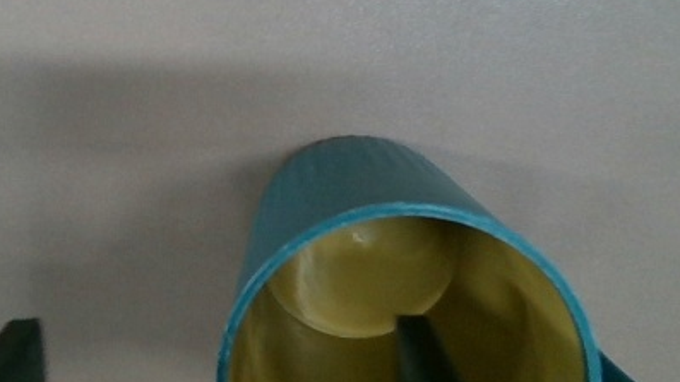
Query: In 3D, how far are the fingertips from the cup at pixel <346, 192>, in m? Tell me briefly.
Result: About 0.047 m straight-line.
